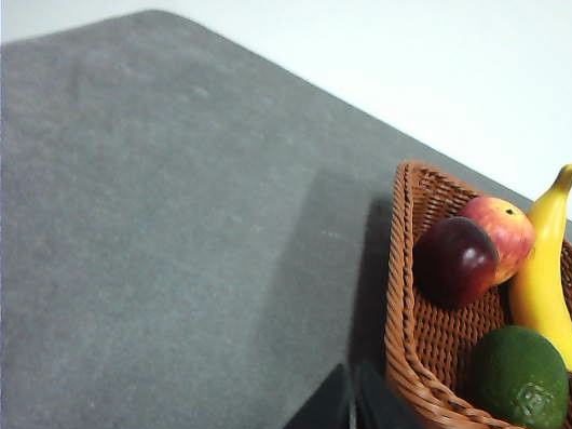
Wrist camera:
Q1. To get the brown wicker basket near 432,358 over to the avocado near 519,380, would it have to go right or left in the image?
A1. Right

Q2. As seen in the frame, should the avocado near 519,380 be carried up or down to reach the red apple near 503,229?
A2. Up

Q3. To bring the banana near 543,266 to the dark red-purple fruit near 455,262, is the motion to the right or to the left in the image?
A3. Left

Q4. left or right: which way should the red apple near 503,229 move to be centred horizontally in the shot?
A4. Left

